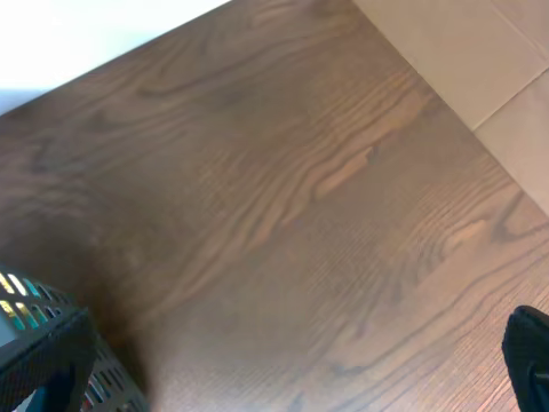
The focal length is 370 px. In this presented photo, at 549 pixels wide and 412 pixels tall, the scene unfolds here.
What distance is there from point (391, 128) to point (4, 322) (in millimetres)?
521

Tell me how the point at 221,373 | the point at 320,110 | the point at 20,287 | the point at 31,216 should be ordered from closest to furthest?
the point at 20,287, the point at 221,373, the point at 31,216, the point at 320,110

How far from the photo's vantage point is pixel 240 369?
465mm

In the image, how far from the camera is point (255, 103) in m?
0.565

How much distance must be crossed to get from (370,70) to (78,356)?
0.601m

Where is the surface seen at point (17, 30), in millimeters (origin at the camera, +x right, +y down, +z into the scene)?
(-292, -201, 444)

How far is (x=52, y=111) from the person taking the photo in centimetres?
54.2

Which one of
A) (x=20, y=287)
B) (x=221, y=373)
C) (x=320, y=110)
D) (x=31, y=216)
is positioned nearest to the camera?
(x=20, y=287)

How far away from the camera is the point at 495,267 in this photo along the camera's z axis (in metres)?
0.520

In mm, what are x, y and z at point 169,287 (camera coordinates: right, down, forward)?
(-132, 105, 487)

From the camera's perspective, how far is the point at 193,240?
19.86 inches

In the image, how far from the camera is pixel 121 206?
511 millimetres

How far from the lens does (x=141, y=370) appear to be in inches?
18.06

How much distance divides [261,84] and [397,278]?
35.4 cm

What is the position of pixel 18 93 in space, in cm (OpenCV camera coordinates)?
(-34.1, -15.1, 52.1)

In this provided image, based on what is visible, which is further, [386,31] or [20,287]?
[386,31]

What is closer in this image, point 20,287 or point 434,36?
point 20,287

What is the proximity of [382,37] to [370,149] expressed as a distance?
213 mm

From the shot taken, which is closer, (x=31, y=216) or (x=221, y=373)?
(x=221, y=373)

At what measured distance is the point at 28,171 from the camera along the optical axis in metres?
0.517

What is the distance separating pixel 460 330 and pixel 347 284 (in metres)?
0.171

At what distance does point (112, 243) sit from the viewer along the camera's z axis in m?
0.497

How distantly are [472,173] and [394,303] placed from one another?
244mm
